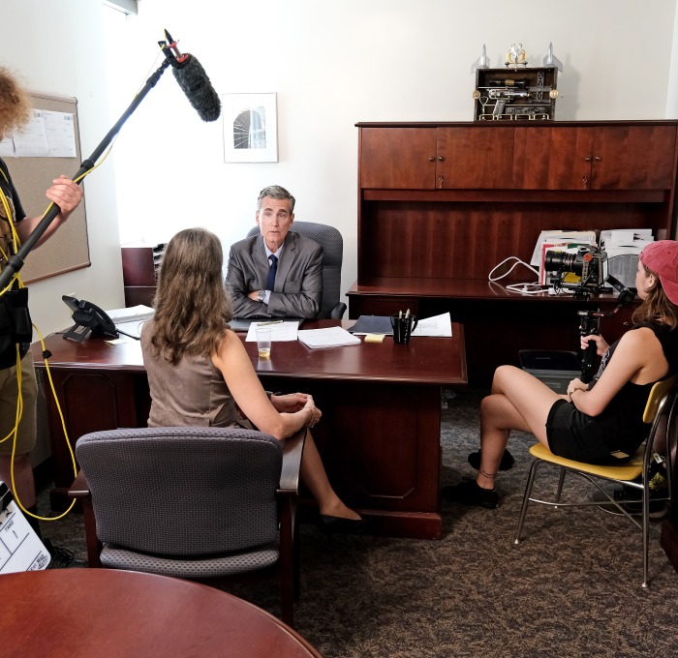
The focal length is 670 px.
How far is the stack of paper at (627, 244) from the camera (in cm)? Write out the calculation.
Edges: (599, 241), (654, 237)
Actual size parallel to the image plane ≈ 33.5 cm
Apparent size = √((654 − 599)² + (241 − 237)²) = 55 px
Depth = focal length × actual size ÷ apparent size = 670 × 33.5 ÷ 55 = 408.1 cm
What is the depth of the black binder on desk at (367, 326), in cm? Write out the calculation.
Edges: (347, 329), (392, 329)
Actual size parallel to the image plane ≈ 19.9 cm
Apparent size = 392 − 347 = 45 px
Depth = focal length × actual size ÷ apparent size = 670 × 19.9 ÷ 45 = 296.3 cm
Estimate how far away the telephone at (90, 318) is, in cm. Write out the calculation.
Edges: (63, 335), (118, 335)
Actual size parallel to the image plane ≈ 23.7 cm
Apparent size = 118 − 63 = 55 px
Depth = focal length × actual size ÷ apparent size = 670 × 23.7 ÷ 55 = 288.7 cm
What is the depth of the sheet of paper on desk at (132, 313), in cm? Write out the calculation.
Edges: (110, 317), (154, 310)
Actual size parallel to the image plane ≈ 21.3 cm
Apparent size = √((154 − 110)² + (317 − 310)²) = 45 px
Depth = focal length × actual size ÷ apparent size = 670 × 21.3 ÷ 45 = 317.1 cm
